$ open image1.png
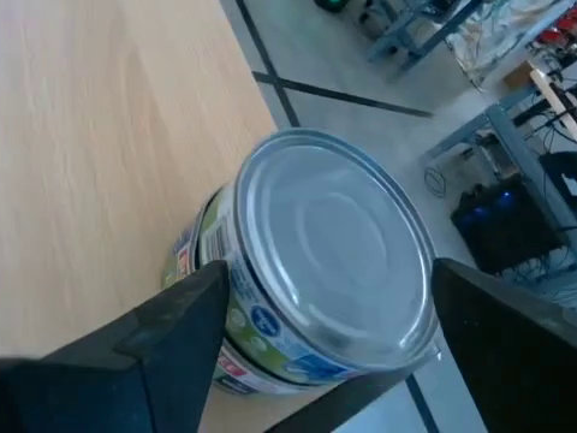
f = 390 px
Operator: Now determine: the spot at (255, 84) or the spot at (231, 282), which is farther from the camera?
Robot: spot at (255, 84)
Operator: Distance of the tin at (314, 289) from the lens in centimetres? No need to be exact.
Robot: 10
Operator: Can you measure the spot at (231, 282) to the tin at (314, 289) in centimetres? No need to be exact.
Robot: 2
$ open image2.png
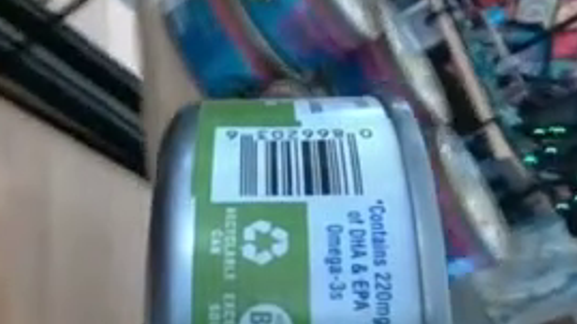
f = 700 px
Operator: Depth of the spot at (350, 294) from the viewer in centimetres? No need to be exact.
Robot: 8
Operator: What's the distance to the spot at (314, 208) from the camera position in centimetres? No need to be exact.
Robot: 9
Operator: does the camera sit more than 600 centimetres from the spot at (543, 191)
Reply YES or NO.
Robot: NO
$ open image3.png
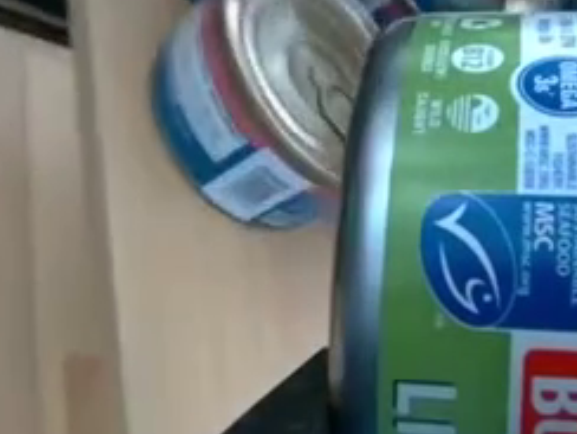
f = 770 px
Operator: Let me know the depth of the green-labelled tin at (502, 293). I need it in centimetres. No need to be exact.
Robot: 8
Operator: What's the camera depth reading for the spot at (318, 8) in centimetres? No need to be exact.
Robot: 26
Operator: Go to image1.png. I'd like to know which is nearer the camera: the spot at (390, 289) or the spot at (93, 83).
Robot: spot at (390, 289)
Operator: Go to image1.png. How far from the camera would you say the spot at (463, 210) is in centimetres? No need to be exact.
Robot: 246
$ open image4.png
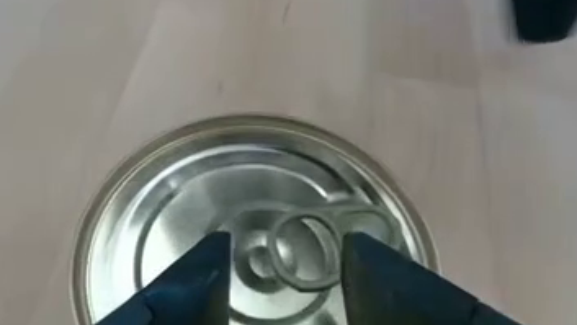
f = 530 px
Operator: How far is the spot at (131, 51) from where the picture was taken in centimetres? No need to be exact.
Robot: 22
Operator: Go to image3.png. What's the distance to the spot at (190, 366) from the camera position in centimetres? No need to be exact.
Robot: 22
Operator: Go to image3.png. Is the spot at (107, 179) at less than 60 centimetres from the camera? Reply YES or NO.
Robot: YES
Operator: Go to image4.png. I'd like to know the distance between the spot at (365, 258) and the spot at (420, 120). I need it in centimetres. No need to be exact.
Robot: 13
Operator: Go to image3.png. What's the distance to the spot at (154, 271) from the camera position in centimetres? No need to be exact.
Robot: 23
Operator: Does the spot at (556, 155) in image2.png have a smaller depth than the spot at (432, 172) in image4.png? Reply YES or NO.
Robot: NO
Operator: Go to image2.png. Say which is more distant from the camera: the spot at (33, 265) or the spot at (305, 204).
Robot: spot at (33, 265)
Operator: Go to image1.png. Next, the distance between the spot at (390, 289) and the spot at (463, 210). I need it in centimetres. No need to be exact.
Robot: 257
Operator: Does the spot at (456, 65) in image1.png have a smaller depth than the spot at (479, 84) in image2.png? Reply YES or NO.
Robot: NO
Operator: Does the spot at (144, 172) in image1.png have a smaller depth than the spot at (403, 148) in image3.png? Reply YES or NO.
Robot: NO
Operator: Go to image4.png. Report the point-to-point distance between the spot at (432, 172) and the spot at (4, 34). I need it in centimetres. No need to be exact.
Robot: 19
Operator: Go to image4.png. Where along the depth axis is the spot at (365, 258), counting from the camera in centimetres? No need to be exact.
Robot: 9
